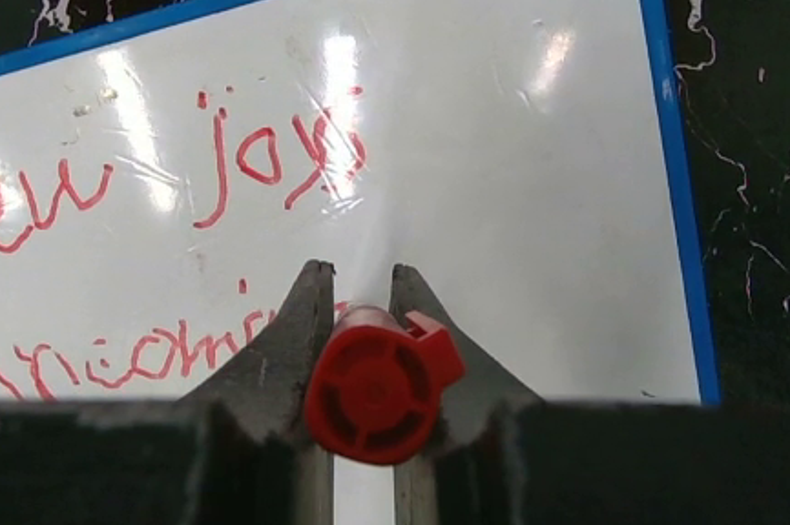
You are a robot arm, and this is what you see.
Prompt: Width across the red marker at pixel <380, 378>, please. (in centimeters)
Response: I'd say 1.4 cm.

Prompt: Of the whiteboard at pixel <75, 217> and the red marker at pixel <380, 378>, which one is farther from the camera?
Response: Farther: the whiteboard

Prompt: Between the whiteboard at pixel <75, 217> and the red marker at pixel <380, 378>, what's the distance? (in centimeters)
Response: My estimate is 18.1 cm.

